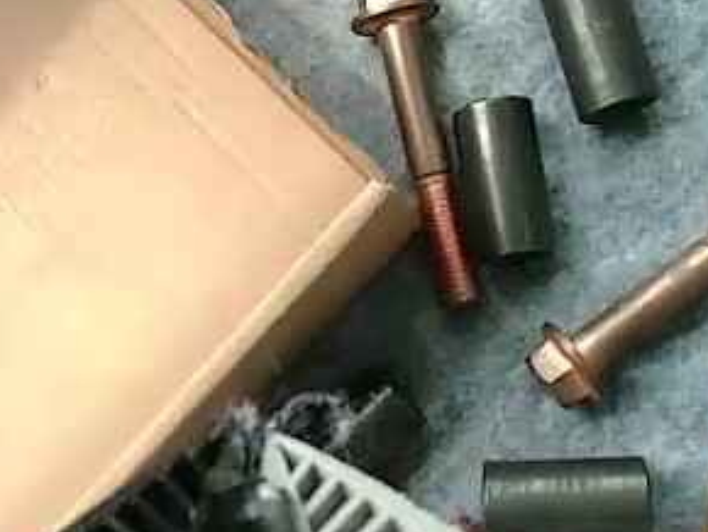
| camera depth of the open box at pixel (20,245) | 27 cm. |
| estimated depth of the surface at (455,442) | 25 cm. |
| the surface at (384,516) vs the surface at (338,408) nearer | The surface at (384,516). |
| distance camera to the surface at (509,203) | 24 cm. |
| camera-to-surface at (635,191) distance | 25 cm. |
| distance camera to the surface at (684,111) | 25 cm. |
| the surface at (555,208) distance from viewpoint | 25 cm. |
